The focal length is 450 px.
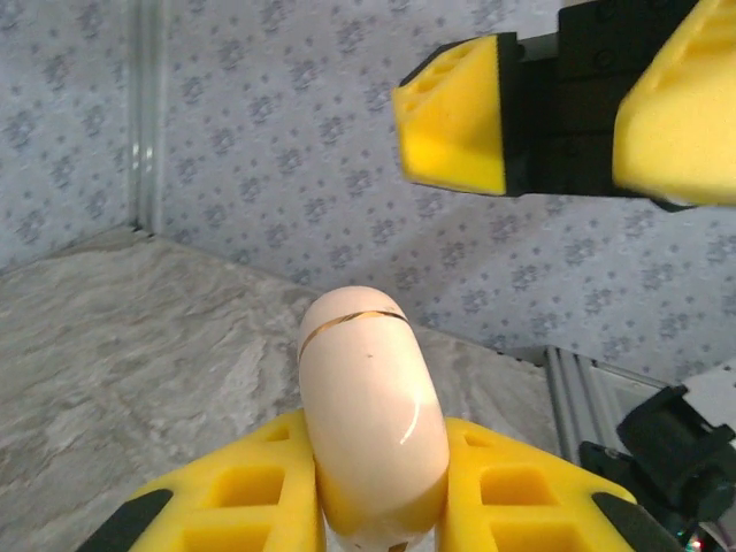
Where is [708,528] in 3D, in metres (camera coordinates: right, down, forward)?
(0.352, 0.264, 0.469)

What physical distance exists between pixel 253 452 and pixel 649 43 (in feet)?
0.549

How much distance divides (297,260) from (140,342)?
31.7 cm

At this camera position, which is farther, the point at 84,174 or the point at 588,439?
the point at 84,174

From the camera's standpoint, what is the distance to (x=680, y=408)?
1.252ft

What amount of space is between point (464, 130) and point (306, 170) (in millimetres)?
587

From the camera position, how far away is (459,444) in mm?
76

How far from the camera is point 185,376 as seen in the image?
48.1 centimetres

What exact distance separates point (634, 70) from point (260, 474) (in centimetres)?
16.7

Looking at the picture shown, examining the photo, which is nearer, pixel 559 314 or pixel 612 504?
pixel 612 504

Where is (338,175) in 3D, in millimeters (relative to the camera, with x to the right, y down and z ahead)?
(-54, -158, 703)

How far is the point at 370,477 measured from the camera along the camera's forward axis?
0.208 feet

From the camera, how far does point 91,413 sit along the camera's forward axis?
41.2cm

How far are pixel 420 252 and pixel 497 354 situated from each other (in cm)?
19.7

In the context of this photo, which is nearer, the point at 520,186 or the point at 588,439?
the point at 520,186

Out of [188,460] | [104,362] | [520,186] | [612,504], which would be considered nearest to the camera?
[612,504]

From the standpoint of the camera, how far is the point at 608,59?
6.11 inches

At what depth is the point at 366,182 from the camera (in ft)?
2.289

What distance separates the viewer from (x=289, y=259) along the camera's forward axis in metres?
0.782

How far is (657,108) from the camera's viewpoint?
8.9 cm

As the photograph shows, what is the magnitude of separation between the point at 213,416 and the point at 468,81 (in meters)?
0.404

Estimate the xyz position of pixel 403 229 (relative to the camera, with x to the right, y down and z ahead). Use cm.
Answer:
(4.6, -7.5, 71.4)

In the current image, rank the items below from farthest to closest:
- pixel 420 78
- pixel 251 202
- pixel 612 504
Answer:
pixel 251 202
pixel 420 78
pixel 612 504
